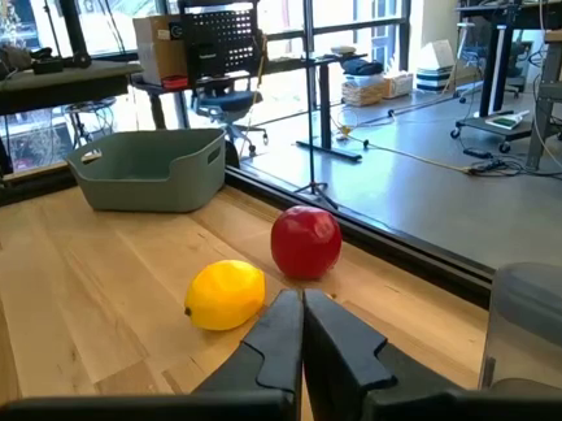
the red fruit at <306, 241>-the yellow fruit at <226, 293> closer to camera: the yellow fruit
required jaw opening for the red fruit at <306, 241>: 6.2 centimetres
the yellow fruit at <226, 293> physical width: 5.9 centimetres
